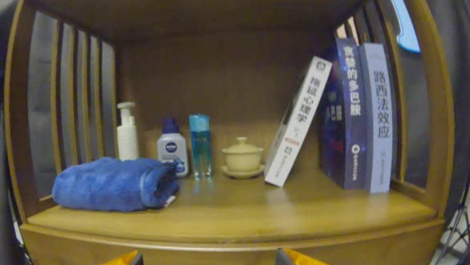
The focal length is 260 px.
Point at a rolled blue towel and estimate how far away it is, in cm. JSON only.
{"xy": [114, 183], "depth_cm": 32.4}
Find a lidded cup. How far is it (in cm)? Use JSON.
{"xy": [243, 156], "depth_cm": 47.6}
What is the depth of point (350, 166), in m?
0.36
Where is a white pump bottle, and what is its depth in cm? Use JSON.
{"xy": [126, 132], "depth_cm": 52.1}
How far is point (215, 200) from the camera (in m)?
0.37
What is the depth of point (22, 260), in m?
0.60
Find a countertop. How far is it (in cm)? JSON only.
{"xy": [253, 213], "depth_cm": 31.2}
